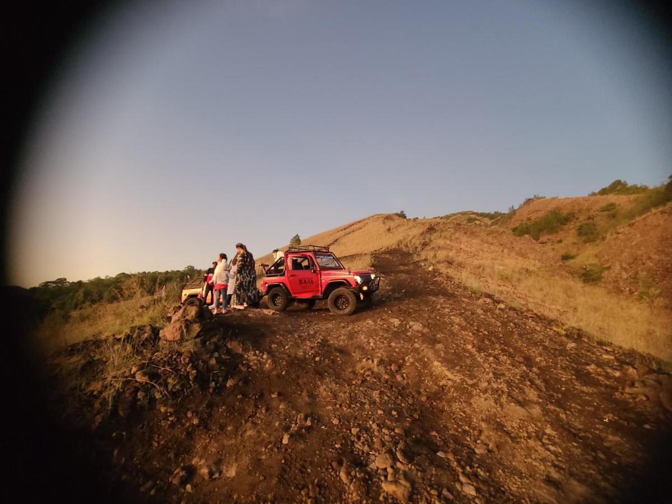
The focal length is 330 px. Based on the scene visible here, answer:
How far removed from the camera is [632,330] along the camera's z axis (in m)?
8.46

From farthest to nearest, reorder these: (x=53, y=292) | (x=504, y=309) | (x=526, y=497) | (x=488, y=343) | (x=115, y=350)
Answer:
(x=53, y=292) > (x=504, y=309) > (x=488, y=343) > (x=115, y=350) > (x=526, y=497)

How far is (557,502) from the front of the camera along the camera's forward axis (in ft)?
12.1

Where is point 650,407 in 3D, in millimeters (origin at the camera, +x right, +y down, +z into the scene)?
(5050, 2505, 5281)

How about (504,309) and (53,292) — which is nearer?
(504,309)

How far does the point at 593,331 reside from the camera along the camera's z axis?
27.7 ft

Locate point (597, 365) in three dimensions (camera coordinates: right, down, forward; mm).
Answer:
(5406, 2347, 6805)

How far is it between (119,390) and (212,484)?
2.12 metres

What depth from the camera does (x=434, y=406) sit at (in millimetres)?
5652

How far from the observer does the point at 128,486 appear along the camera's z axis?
12.4 feet

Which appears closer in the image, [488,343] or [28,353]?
[28,353]

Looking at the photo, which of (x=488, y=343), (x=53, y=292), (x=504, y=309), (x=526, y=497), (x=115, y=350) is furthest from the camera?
(x=53, y=292)

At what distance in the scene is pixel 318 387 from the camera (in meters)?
5.83

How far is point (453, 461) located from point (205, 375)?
3.99 metres

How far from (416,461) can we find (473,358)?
327cm

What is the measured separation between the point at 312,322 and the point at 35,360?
18.0ft

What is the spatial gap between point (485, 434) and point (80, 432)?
18.3ft

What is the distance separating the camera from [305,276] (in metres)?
10.3

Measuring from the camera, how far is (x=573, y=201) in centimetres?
3073

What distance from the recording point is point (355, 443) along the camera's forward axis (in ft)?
15.0

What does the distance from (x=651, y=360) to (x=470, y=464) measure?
17.8 feet

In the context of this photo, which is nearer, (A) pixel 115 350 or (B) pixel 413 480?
(B) pixel 413 480

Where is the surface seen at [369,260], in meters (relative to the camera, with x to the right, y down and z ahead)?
(1.70, 0.44, 16.75)
